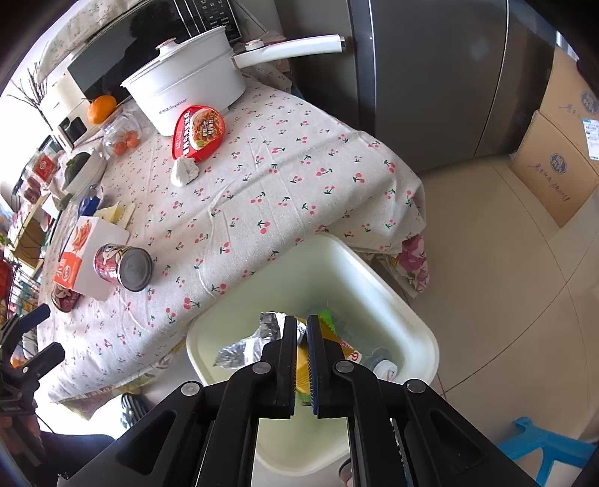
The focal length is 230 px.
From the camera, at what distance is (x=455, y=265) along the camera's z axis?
1.545 ft

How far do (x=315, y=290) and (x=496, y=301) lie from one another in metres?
0.469

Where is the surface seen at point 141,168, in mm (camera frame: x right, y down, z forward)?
(-327, -195, 360)

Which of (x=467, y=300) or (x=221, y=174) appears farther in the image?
(x=467, y=300)

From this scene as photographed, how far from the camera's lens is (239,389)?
0.066 meters

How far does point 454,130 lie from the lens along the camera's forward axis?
0.424 m

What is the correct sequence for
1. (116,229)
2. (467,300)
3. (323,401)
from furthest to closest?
(467,300) > (116,229) > (323,401)

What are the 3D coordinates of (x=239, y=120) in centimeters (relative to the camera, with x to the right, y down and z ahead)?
(-10.8, -24.8, 33.5)

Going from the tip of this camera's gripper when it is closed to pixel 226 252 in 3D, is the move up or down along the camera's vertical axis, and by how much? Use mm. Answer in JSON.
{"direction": "up", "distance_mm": 47}

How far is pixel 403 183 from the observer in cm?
23.7

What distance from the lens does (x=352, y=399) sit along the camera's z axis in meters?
0.064

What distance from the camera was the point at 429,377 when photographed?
0.589 ft

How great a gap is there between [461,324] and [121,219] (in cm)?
70.1

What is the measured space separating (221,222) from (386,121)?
377 millimetres

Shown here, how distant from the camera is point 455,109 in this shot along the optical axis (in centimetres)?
36.1

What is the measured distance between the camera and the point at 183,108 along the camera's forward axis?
0.990 ft

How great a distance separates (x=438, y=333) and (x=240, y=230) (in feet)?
1.466

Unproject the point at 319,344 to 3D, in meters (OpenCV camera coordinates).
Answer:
(0.008, 0.035, 0.094)

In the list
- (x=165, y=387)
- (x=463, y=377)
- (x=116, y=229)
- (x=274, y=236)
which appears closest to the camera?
(x=274, y=236)

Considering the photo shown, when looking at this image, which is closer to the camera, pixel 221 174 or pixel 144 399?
pixel 221 174

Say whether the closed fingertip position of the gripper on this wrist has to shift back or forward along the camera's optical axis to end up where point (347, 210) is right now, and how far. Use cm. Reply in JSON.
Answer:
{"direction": "forward", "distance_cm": 10.2}

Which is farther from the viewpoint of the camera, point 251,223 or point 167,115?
point 167,115

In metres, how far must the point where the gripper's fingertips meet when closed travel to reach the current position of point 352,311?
0.224

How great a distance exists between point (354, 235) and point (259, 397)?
0.247 metres

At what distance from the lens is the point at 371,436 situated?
4.7 cm

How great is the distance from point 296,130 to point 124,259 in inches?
10.78

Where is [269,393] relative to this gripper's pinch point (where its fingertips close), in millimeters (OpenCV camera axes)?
(-12, 8, -59)
